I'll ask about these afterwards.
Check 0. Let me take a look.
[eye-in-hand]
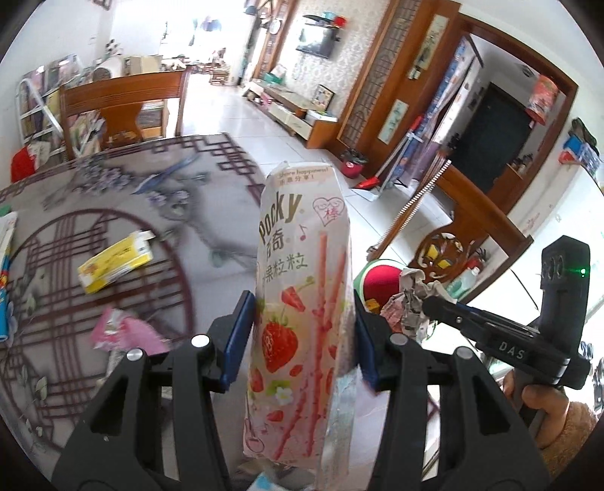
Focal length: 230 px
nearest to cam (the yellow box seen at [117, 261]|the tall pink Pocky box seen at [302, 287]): the tall pink Pocky box
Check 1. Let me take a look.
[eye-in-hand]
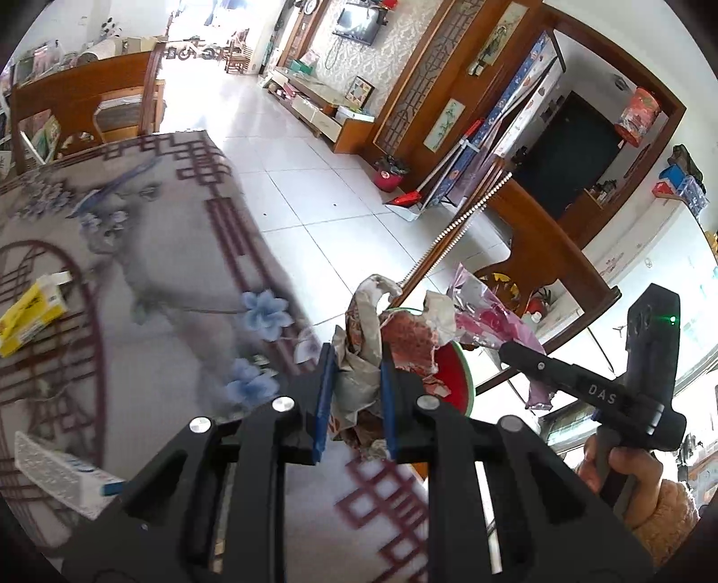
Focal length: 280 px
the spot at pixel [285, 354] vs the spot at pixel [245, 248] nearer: the spot at pixel [285, 354]
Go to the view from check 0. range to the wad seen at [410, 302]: 197 mm
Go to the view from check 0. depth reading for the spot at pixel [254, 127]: 2591 mm
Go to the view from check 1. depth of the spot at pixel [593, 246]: 1286 mm
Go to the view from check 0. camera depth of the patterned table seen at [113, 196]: 348 mm
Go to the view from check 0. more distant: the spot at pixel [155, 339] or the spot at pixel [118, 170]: the spot at pixel [118, 170]
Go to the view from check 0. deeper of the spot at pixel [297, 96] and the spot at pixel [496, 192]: the spot at pixel [297, 96]
